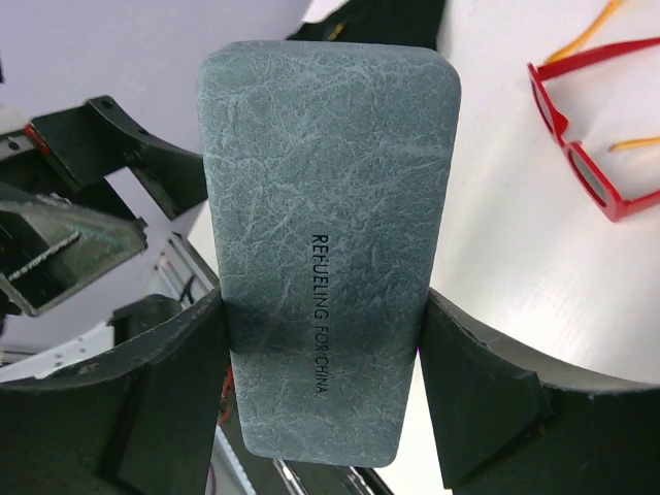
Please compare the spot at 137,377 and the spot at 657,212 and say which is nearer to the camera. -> The spot at 137,377
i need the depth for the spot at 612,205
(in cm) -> 27.5cm
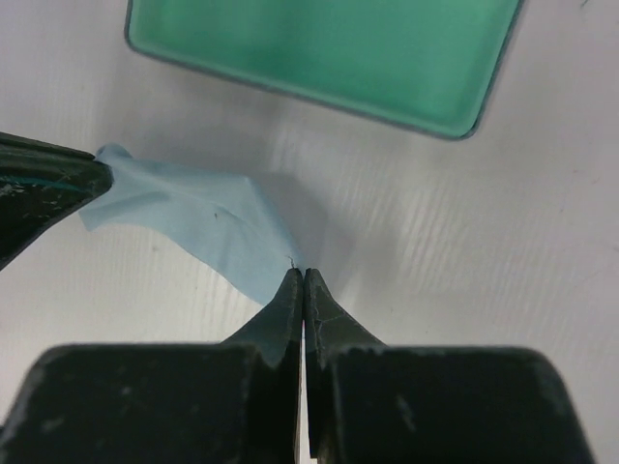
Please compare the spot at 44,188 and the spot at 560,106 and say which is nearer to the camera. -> The spot at 44,188
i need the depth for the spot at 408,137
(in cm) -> 17.3cm
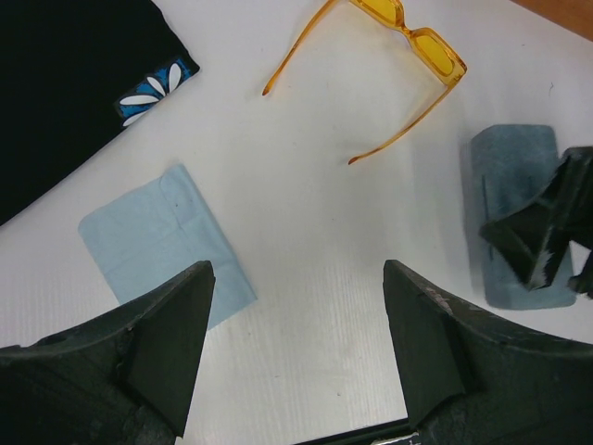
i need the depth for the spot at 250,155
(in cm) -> 33.6cm
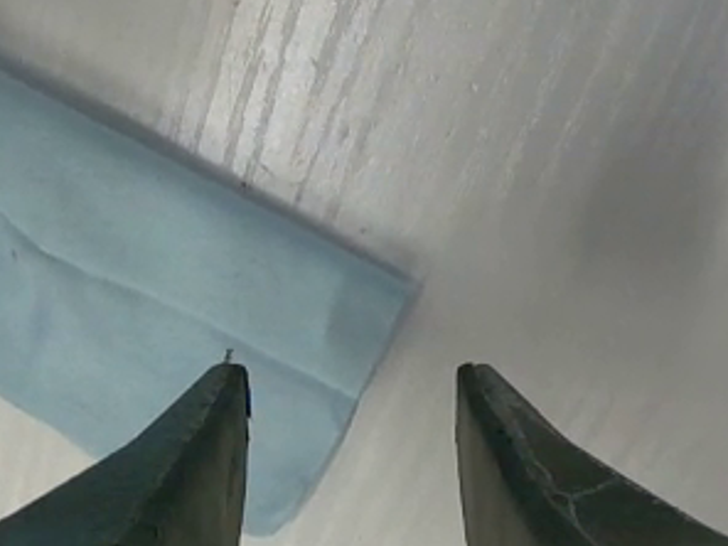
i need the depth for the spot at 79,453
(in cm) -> 20.2cm
